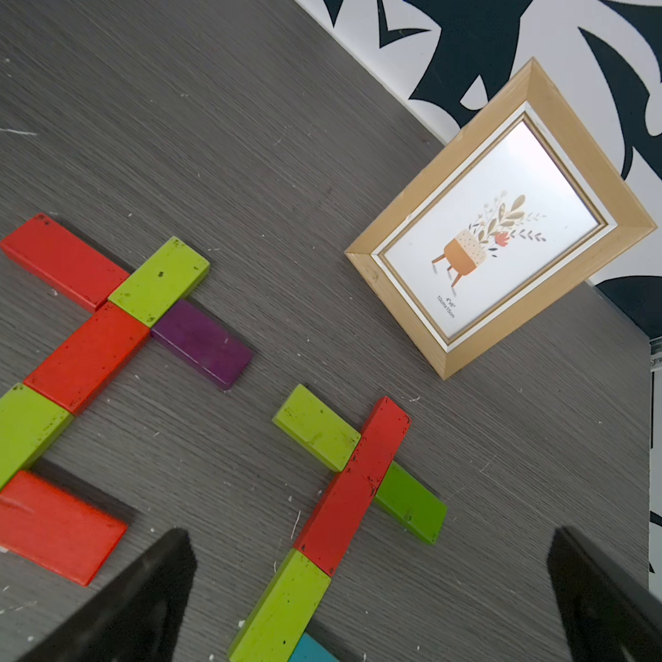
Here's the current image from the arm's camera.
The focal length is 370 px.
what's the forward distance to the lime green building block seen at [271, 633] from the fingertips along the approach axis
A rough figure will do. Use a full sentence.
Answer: Counting only the direction the gripper points, the lime green building block seen at [271, 633] is ahead of the jaw tips by 2 inches.
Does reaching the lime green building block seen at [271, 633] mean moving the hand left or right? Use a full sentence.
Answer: Aligning the TCP with the lime green building block seen at [271, 633] requires a shift to the left.
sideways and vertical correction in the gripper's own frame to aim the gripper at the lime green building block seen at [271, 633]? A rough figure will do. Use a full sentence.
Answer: The alignment correction needed for the lime green building block seen at [271, 633] in the gripper's own frame is 2 inches to the left and 6 inches down.
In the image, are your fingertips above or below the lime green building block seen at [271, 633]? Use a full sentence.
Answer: The fingertips appear above the lime green building block seen at [271, 633] in the image.
